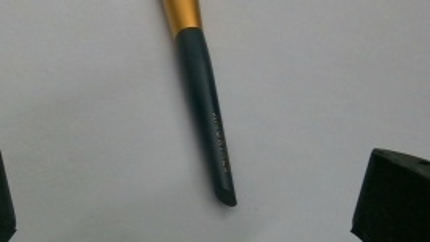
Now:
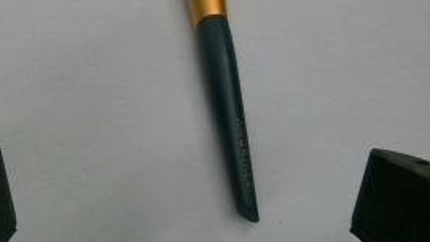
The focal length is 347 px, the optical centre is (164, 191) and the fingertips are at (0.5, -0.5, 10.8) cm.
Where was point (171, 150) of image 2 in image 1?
[153, 143]
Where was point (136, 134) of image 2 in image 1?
[121, 129]
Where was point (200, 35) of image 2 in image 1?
[179, 45]
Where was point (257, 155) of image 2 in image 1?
[233, 146]
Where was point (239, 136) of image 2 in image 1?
[216, 128]
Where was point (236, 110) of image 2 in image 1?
[213, 108]
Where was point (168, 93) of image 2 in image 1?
[150, 94]
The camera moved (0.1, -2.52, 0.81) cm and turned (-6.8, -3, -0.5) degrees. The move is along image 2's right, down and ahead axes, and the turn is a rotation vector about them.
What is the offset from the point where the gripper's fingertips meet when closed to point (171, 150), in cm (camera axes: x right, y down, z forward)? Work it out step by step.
Match in image 1: (153, 143)
Lens distortion: small
With the camera's turn undone = (153, 143) rotated by (6.8, 3, 0.5) degrees = (172, 100)
Parallax in y = 100 - 150 = -50 px
Pixels from centre = 100 - 191 = -91 px
Depth = (focal length · move down - pixels from centre · move ahead) / parallax = (347 · (-2.52) - (-91) · 0.81) / (-50) = (-874.44 - (-73.71)) / (-50) = -800.73 / (-50) = 16.0 cm
Right of the camera = (x - centre x) · depth / focal length = (171 - 164) · 16.0 / 347 = 0.3 cm
Down from the camera = (y - centre y) · depth / focal length = (150 - 191) · 16.0 / 347 = -1.9 cm
From the fingertips = (right, down, depth) - fingertips = (0.3, -1.9, 16.0) - (0.5, -0.5, 10.8) = (-0.2, -1.4, 5.2) cm
Would the fingertips close on that exact spot? no
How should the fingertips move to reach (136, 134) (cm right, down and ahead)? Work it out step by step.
Match in image 1: (121, 129)
Lens distortion: small
With the camera's turn undone = (121, 129) rotated by (6.8, 3, 0.5) degrees = (139, 85)
Parallax in y = 85 - 134 = -49 px
Pixels from centre = 85 - 191 = -106 px
Depth = (focal length · move down - pixels from centre · move ahead) / parallax = (347 · (-2.52) - (-106) · 0.81) / (-49) = (-874.44 - (-85.86)) / (-49) = -788.58 / (-49) = 16.1 cm
Right of the camera = (x - centre x) · depth / focal length = (136 - 164) · 16.1 / 347 = -1.3 cm
Down from the camera = (y - centre y) · depth / focal length = (134 - 191) · 16.1 / 347 = -2.6 cm
From the fingertips = (right, down, depth) - fingertips = (-1.3, -2.6, 16.1) - (0.5, -0.5, 10.8) = (-1.8, -2.1, 5.3) cm
Would the fingertips close on that exact spot? no
